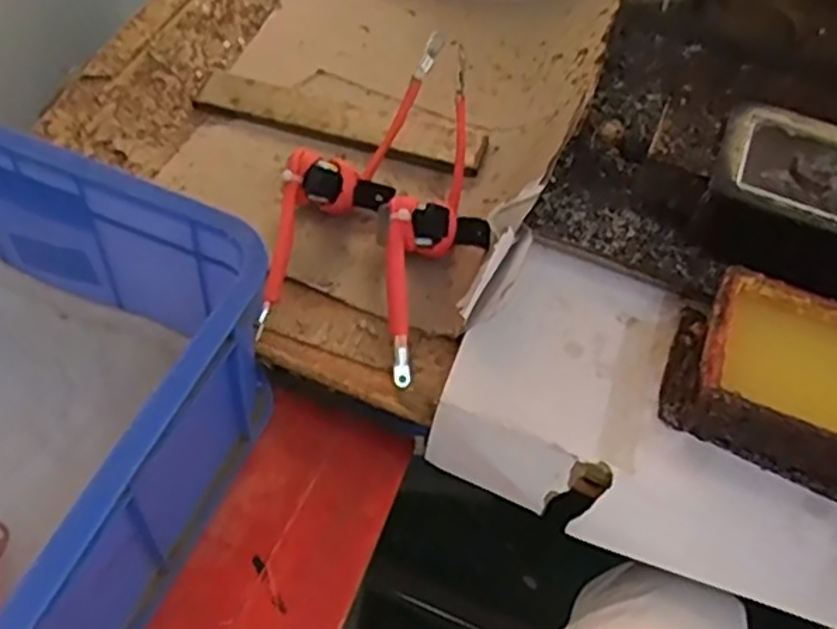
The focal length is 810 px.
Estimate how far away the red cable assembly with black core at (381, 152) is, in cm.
72.5
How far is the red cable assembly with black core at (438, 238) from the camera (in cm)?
72.1
